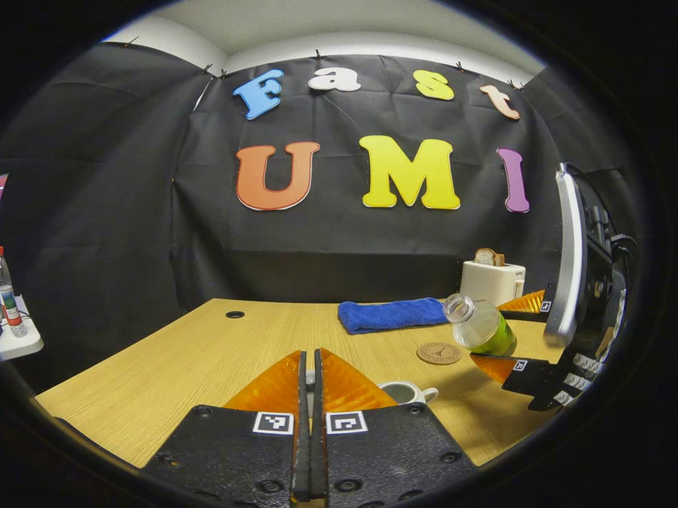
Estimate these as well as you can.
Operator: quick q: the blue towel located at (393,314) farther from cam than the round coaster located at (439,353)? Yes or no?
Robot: Yes
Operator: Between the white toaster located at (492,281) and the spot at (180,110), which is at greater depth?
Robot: spot at (180,110)
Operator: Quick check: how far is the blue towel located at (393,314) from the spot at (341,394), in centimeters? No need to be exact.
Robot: 49
